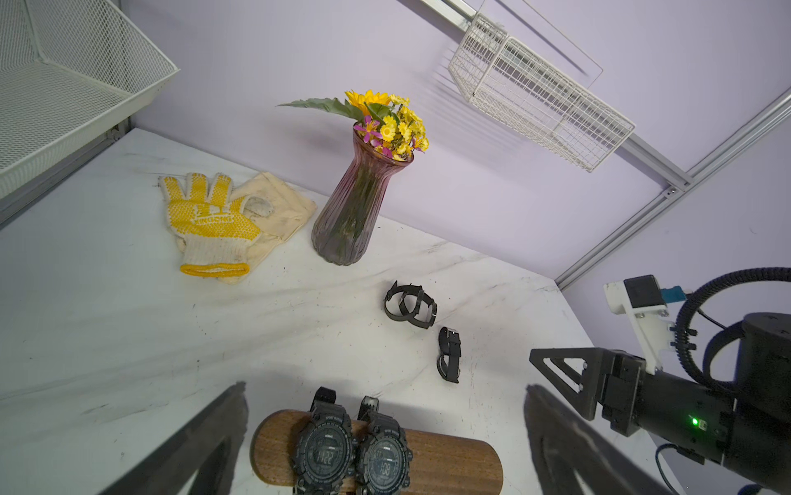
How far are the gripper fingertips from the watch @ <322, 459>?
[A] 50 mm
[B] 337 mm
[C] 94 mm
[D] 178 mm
D
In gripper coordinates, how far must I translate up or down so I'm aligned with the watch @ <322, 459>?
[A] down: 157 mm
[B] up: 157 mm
A
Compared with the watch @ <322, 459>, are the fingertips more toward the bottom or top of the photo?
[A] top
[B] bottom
A
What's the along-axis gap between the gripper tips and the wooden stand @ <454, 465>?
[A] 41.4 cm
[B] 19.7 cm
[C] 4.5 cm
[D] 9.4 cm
D
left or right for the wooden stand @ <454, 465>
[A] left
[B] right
B
